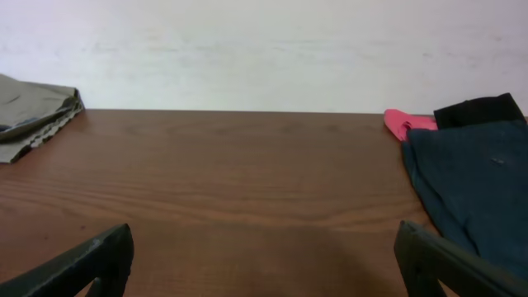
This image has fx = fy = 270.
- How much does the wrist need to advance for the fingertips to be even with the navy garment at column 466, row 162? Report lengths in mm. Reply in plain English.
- The along-axis distance from the fingertips to the navy garment at column 466, row 162 works out to 257 millimetres.
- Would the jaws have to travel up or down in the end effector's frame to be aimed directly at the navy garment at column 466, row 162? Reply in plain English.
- For pointing at the navy garment at column 466, row 162, the required vertical shift in the gripper frame is down.
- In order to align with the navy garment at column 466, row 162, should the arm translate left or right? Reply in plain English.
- With respect to the fingers, the navy garment at column 466, row 162 is located on the right.
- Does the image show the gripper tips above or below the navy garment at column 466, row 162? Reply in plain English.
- In the image, the gripper tips are below the navy garment at column 466, row 162.
